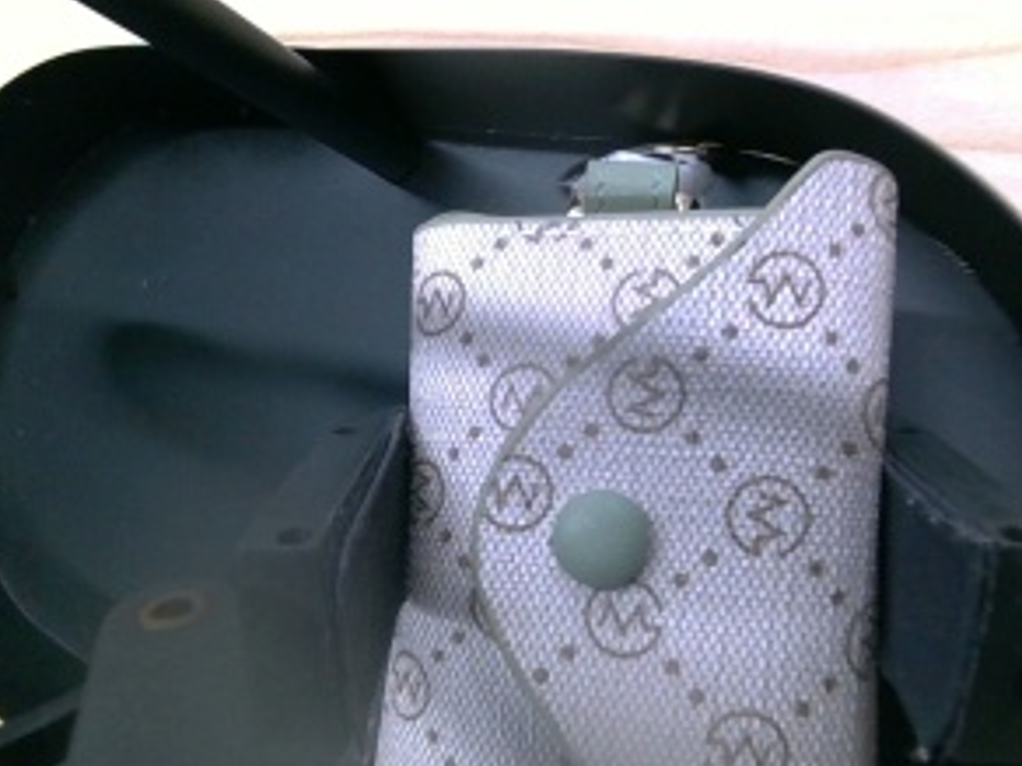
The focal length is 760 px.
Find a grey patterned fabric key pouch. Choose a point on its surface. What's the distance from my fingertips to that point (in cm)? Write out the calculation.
Where the fingertips would meet: pixel (608, 460), depth ≈ 11.2 cm
Grey patterned fabric key pouch: pixel (628, 676), depth ≈ 8.3 cm
Ahead = object depth − fingertip depth = 8.3 − 11.2 = -2.9 cm
Right of the fingertips ≈ 0.0 cm
Down from the fingertips ≈ 2.2 cm
Straight-line distance = √(ahead² + right² + down²) = √((-2.9)² + 0.0² + 2.2²) = 3.6 cm
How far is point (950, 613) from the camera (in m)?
0.072
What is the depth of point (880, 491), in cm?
8.4
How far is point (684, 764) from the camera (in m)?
0.082
